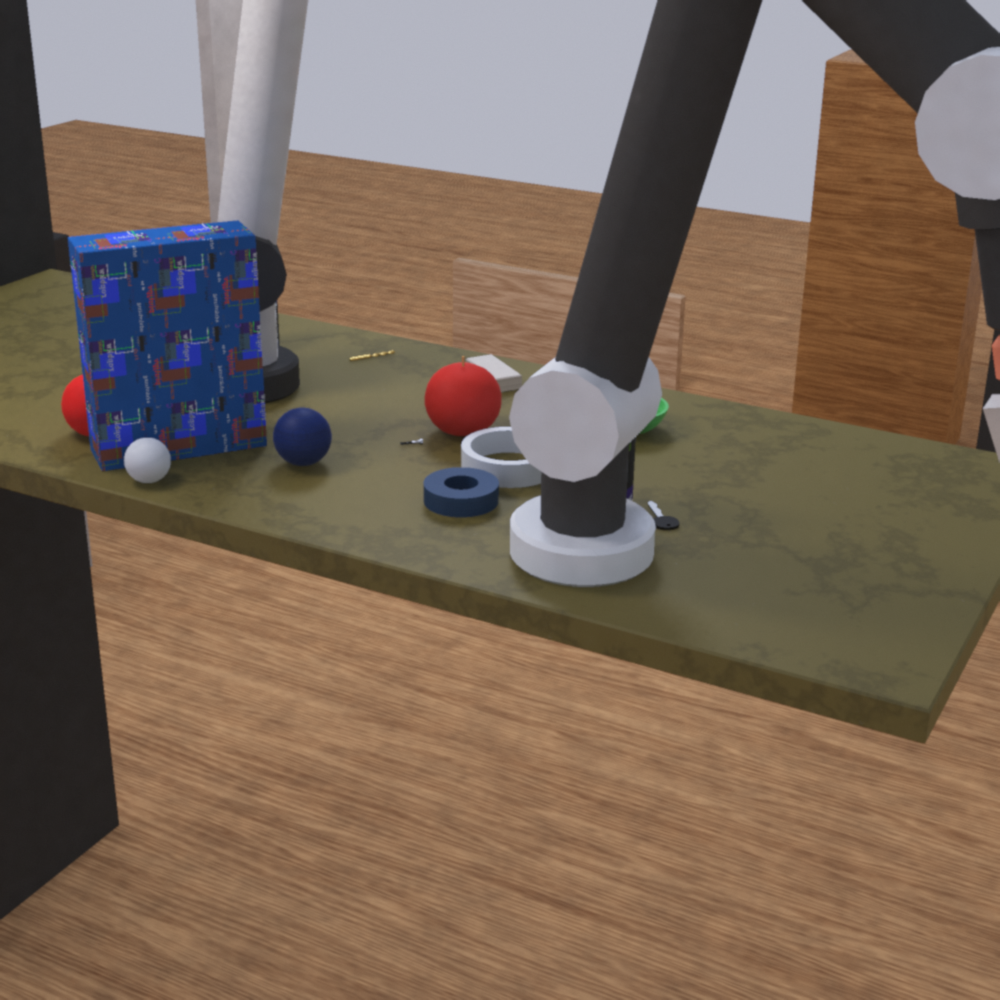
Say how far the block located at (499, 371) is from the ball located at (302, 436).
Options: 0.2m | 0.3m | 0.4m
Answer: 0.3m
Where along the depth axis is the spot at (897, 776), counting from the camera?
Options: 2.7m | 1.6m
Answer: 2.7m
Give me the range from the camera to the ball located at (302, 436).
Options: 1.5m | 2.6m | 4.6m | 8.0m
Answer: 1.5m
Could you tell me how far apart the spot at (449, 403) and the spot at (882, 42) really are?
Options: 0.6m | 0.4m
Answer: 0.6m
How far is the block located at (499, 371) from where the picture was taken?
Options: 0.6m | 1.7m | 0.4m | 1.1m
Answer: 1.7m
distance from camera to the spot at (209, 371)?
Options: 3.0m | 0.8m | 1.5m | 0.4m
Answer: 1.5m
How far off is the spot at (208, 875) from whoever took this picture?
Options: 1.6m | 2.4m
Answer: 2.4m
